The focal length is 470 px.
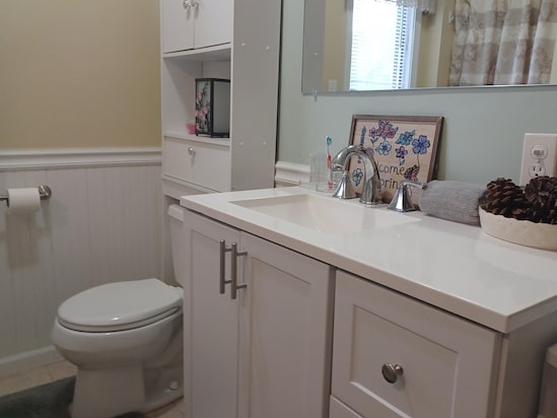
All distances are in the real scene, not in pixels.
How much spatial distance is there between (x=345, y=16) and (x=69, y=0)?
1.09 metres

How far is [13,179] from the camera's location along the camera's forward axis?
1.85m

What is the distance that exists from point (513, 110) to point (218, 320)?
2.90ft

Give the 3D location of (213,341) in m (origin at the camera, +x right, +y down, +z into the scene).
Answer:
(-0.17, 0.36, 1.28)

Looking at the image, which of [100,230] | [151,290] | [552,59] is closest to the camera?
[552,59]

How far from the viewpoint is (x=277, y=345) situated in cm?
103

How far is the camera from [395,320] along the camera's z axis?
2.43 feet

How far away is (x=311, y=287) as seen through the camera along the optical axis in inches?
35.6

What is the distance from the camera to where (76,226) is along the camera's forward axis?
2.02 metres

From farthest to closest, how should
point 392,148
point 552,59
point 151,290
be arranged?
point 151,290, point 392,148, point 552,59

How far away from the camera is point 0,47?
5.73 ft

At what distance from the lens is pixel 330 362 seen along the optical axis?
0.89 metres

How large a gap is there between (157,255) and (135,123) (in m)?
0.62

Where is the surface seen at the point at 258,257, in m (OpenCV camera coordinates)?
(-0.05, 0.11, 1.06)

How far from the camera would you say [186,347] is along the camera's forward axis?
4.74ft

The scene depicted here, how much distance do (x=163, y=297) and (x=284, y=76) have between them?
901 millimetres

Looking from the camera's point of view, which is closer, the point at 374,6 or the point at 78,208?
the point at 374,6

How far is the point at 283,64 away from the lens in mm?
1668

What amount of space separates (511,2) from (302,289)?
0.83 meters

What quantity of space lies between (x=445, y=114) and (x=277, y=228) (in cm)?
56

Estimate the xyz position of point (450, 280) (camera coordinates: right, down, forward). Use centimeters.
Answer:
(26, 11, 71)

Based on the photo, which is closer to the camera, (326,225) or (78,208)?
(326,225)

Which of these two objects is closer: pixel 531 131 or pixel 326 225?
pixel 531 131
